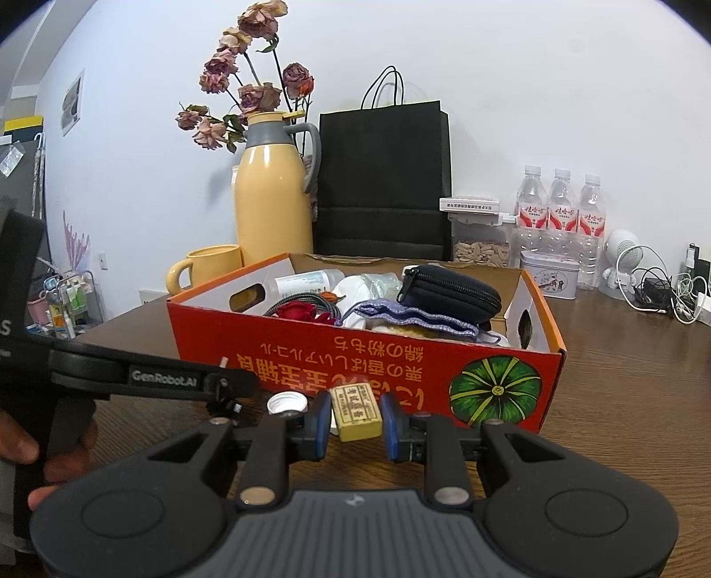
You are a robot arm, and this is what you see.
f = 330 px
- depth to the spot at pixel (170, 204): 95 cm.
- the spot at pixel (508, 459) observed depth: 7 cm.
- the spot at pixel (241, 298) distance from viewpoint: 37 cm.
